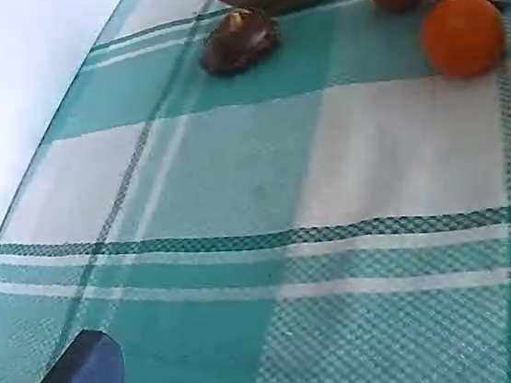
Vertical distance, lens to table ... 153 mm
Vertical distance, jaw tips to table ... 38 mm
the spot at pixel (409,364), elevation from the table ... 0 mm
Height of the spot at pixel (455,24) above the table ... 22 mm
